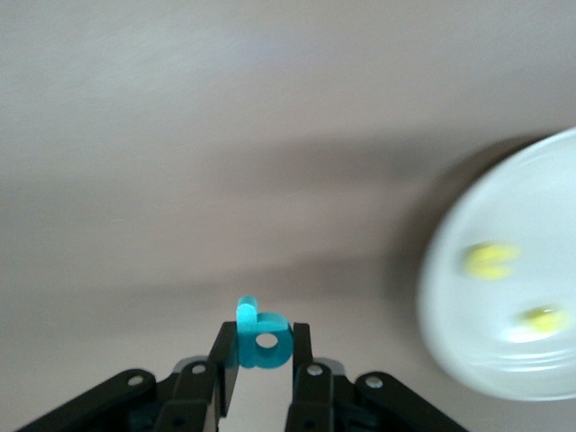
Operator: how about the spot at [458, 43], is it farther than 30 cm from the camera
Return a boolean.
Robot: false
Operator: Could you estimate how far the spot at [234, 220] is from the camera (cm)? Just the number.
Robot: 23.0
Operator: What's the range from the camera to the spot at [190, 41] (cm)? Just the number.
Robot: 19.9
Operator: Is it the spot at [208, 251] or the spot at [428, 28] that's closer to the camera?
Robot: spot at [428, 28]
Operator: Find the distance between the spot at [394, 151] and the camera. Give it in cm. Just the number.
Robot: 22.0
